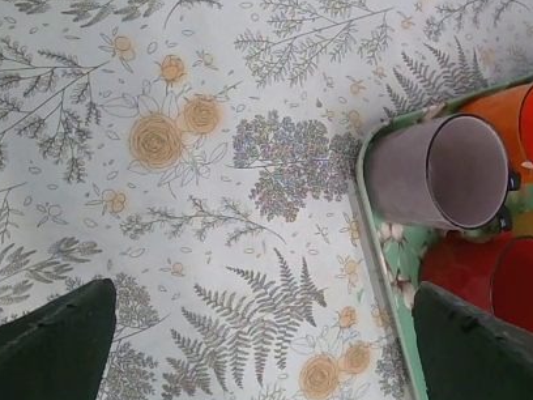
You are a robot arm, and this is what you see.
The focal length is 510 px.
Input: how wide the mug seen at (426, 175) is?
Output: I'd estimate 3.2 inches.
Input: Camera-to-mug seen at (426, 175) range?
Output: It's 14.5 inches away.
Input: How far does the mug seen at (426, 175) extend at its longest?
Output: Somewhere around 4.5 inches.
